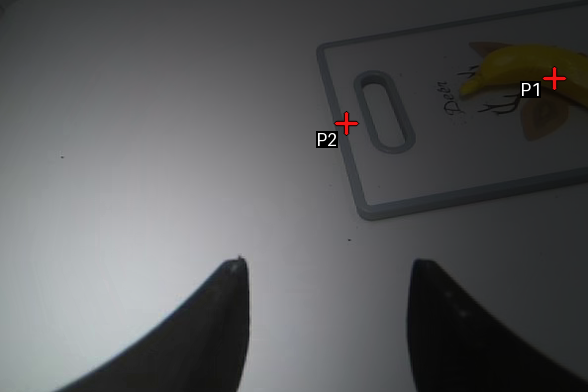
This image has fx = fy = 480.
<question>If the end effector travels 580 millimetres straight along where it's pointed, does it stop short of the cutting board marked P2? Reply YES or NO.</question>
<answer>NO</answer>
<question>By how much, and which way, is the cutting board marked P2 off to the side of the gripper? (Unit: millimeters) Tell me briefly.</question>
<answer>Estimate: 22 millimetres right.</answer>
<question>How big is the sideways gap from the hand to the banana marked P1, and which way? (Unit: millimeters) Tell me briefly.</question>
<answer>206 millimetres right.</answer>
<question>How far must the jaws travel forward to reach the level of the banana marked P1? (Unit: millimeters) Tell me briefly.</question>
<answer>Approx. 338 millimetres.</answer>
